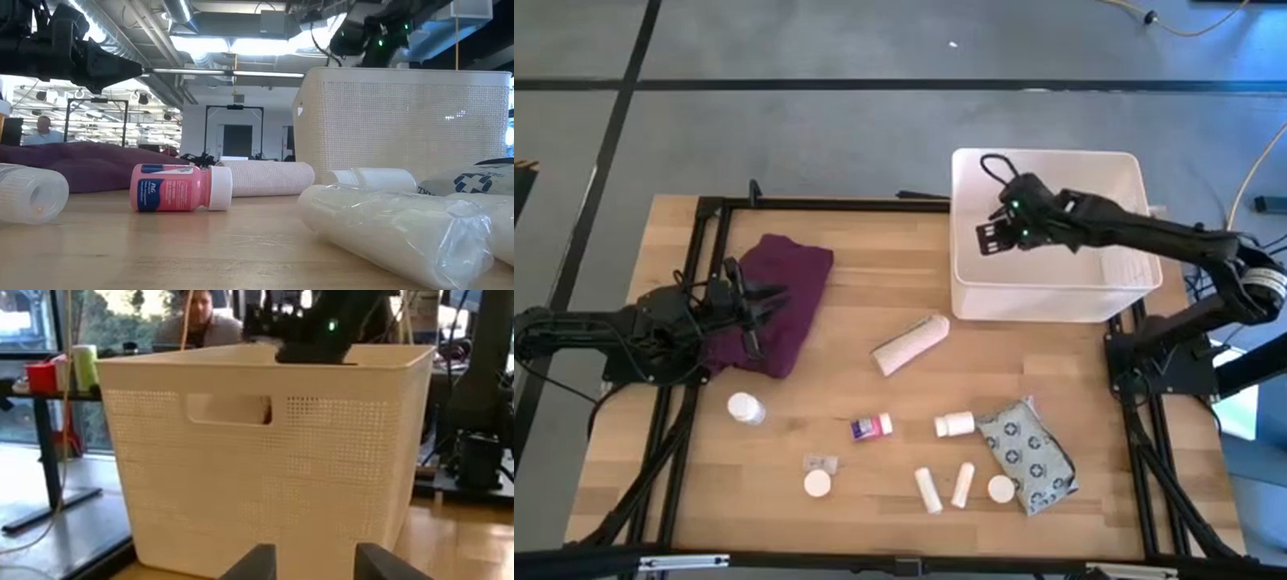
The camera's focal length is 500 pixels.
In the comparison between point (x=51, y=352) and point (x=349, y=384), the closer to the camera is point (x=349, y=384).
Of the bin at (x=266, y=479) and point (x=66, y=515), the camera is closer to the bin at (x=266, y=479).
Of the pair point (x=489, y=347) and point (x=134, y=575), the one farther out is point (x=489, y=347).
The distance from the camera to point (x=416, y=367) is 40.0 centimeters.
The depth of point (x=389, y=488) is 38.9 centimeters.
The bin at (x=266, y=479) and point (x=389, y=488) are 10.1 centimeters apart.
